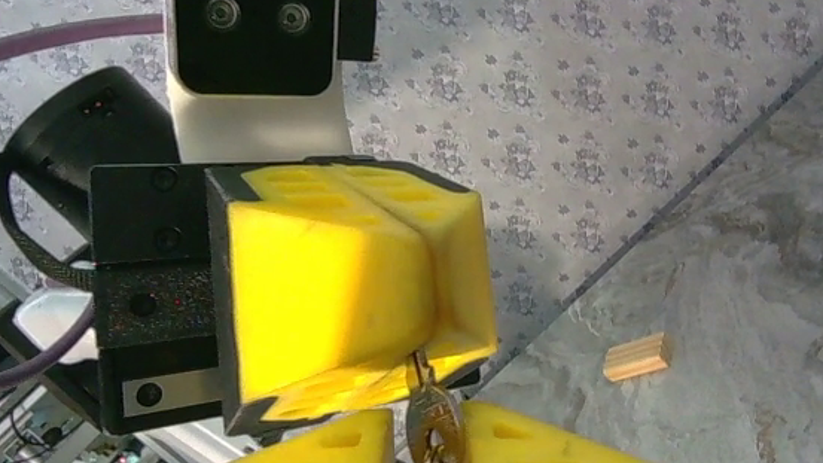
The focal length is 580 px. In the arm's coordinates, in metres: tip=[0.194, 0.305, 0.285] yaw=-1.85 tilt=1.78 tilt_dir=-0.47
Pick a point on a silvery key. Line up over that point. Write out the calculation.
Silvery key: pixel (436, 433)
Where the gripper would land: (426, 433)
Gap right in the image ≈ 0.003 m
Gap up in the image ≈ -0.007 m
Image right, in the arm's axes = (cos(yaw), sin(yaw)) = (cos(-1.85), sin(-1.85)) = (-0.276, -0.961)
Image up, in the arm's axes = (-sin(yaw), cos(yaw)) = (0.961, -0.276)
Move = gap right × image right + gap up × image up = 0.003 × (-0.276, -0.961) + (-0.007) × (0.961, -0.276) = (-0.008, -0.001) m
Target = tip + move = (0.194, 0.305) + (-0.008, -0.001) = (0.186, 0.304) m
Length of the move = √((-0.008)² + (-0.001)²) = 0.008 m
Lined up before the move (within 0.02 m)? 0.008 < 0.02, so yes
